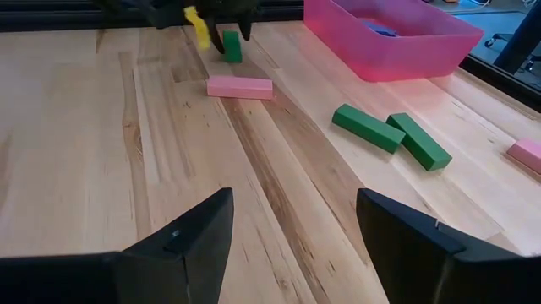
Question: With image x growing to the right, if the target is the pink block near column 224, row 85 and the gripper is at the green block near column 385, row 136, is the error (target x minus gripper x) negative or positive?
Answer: negative

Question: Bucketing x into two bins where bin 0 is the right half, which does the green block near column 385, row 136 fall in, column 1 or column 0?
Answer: column 0

